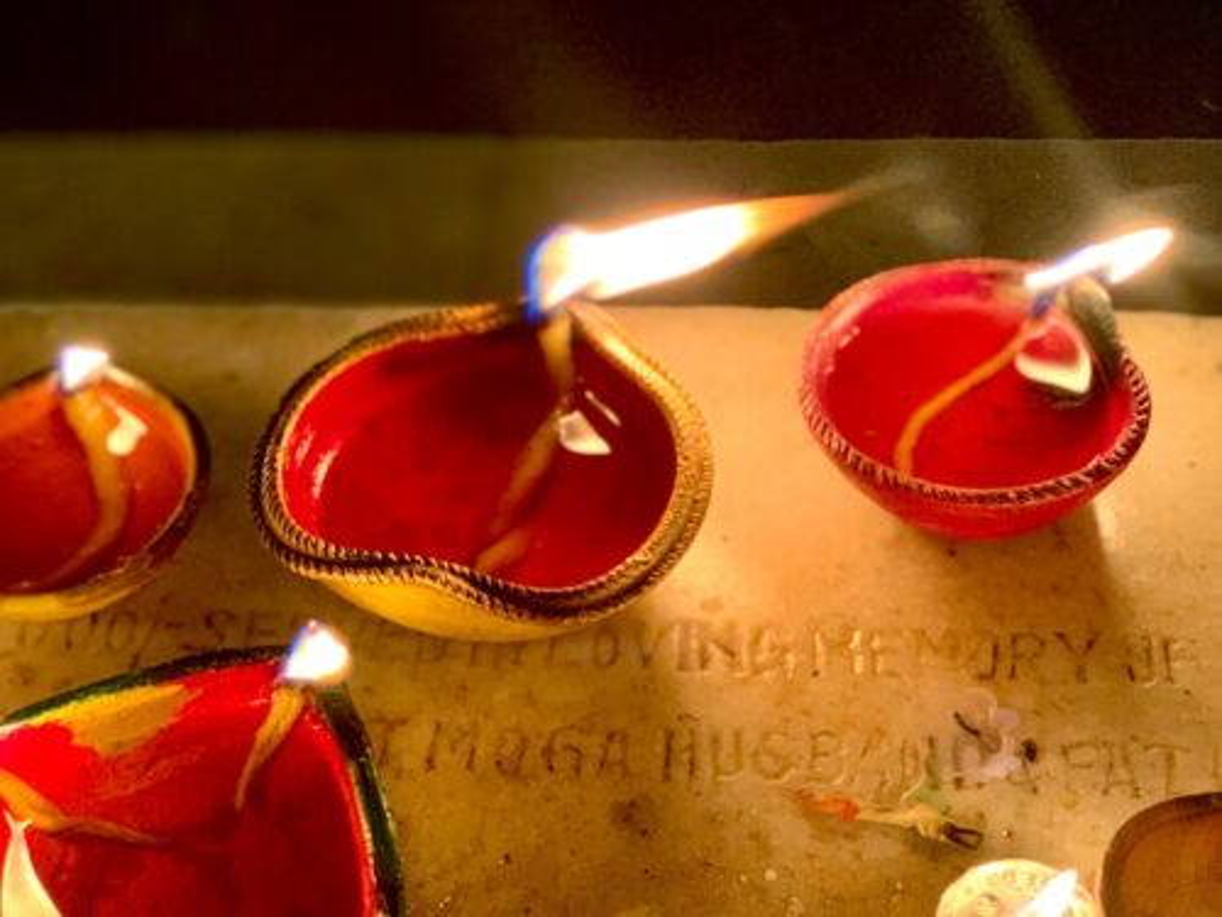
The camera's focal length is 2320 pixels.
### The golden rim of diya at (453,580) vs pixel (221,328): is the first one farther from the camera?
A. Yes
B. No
B

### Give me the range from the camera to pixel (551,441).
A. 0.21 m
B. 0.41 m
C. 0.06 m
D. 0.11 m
B

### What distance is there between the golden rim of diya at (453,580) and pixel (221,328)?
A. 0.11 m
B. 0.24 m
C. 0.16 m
A

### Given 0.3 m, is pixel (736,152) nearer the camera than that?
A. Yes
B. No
B

